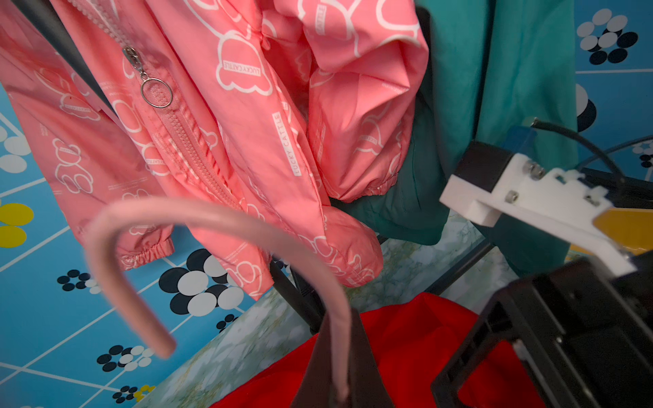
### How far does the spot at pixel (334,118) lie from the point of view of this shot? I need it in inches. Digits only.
5.7

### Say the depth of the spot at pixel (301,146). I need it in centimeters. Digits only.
16.3

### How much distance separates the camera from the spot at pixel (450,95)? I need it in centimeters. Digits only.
13.9

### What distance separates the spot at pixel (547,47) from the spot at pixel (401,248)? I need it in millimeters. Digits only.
419

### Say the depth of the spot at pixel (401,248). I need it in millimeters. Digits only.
498

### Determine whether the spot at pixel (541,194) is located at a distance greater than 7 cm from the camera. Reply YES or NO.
YES

